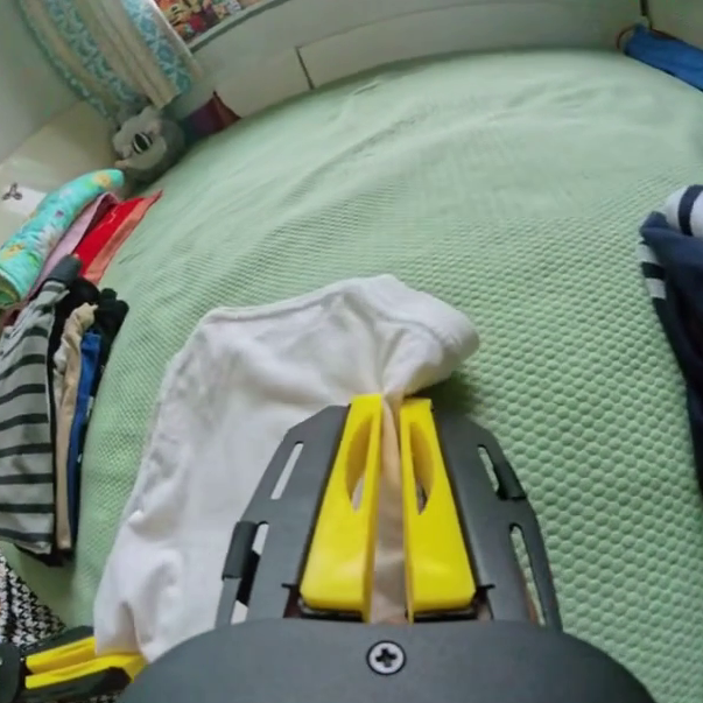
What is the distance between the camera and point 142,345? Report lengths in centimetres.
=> 39.7 centimetres
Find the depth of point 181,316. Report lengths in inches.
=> 15.0 inches
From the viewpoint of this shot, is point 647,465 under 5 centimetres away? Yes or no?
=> No
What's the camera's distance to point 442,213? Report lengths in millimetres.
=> 281 millimetres
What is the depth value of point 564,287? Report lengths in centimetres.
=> 18.7 centimetres
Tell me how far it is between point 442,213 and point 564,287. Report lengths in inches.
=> 5.4 inches
